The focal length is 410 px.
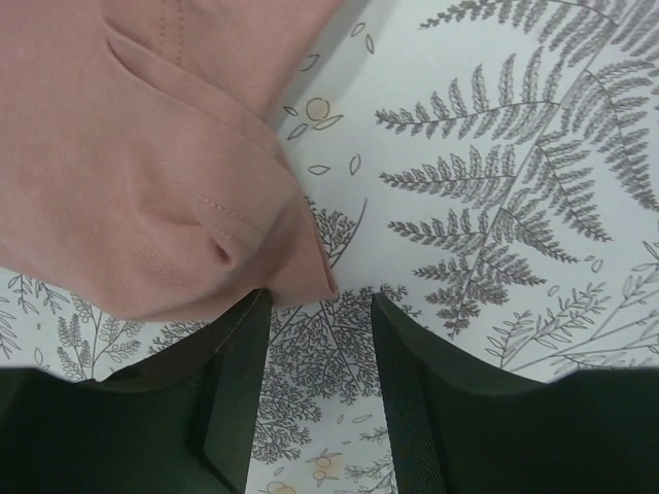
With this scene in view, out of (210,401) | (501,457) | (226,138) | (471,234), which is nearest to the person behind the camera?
(501,457)

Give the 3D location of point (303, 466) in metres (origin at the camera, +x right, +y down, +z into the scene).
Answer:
(-0.009, 0.103, 0.192)

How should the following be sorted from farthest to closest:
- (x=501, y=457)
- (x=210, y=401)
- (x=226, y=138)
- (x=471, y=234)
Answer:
(x=471, y=234)
(x=226, y=138)
(x=210, y=401)
(x=501, y=457)

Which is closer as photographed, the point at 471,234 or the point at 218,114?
the point at 218,114

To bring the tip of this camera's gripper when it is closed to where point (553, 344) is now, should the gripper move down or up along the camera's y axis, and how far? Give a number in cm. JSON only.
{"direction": "down", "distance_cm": 1.9}

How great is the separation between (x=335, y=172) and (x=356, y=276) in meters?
0.040

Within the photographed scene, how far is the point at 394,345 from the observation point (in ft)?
0.323

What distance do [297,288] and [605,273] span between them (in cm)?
11.3

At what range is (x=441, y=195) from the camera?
0.450ft

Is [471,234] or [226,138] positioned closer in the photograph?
[226,138]

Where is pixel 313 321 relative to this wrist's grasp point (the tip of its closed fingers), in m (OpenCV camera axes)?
(-0.002, 0.010, 0.010)

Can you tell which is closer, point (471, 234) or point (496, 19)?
point (496, 19)

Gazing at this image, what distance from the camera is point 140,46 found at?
0.120m

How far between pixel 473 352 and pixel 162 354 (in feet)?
0.400

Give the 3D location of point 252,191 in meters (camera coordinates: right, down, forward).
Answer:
(-0.020, -0.017, 0.120)

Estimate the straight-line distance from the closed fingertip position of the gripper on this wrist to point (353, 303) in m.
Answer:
0.015

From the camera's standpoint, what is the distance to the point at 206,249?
0.128 meters

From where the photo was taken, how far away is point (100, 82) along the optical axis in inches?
5.08

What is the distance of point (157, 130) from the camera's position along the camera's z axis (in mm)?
123

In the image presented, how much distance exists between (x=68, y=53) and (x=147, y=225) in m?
0.059

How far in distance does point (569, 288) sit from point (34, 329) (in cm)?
21.5

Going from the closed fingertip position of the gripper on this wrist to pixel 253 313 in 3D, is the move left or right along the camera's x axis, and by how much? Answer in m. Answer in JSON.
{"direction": "left", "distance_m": 0.019}

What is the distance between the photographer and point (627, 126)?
12.5cm

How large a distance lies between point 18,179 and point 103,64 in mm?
55

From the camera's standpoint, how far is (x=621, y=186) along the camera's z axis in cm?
13.3

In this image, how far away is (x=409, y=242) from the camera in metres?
0.144

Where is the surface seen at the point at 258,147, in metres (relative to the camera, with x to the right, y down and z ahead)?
(-0.018, -0.030, 0.118)
